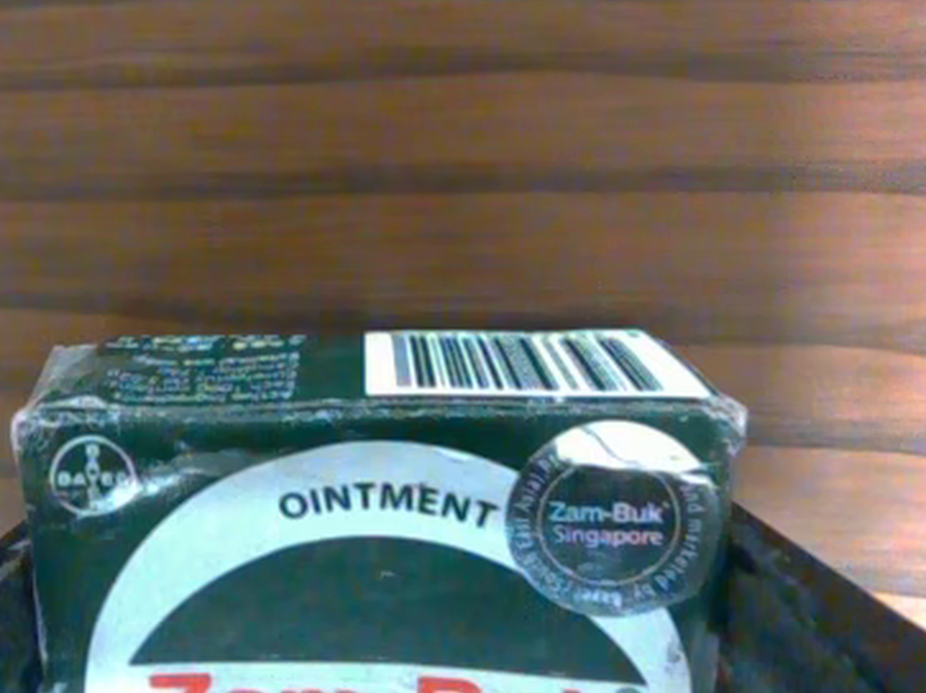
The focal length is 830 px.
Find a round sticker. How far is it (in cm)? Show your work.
Location: (612, 528)
Edge pixels: (507, 519), (720, 519)
Apparent size = 720 − 507 = 213 px
Physical size ≈ 1.8 cm
Depth = focal length × physical size ÷ apparent size = 830 × 1.8 ÷ 213 = 7.0 cm
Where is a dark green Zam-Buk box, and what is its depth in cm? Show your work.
Location: (379, 528)
Edge pixels: (31, 526), (725, 526)
Apparent size = 725 − 31 = 694 px
Physical size ≈ 5.8 cm
Depth = focal length × physical size ÷ apparent size = 830 × 5.8 ÷ 694 = 6.9 cm
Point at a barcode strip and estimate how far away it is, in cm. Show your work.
Location: (574, 364)
Edge pixels: (369, 363), (679, 363)
Apparent size = 679 − 369 = 310 px
Physical size ≈ 3.0 cm
Depth = focal length × physical size ÷ apparent size = 830 × 3.0 ÷ 310 = 8.0 cm
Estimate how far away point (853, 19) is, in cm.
8.5
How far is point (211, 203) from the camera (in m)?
0.091
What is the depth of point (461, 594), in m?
0.069
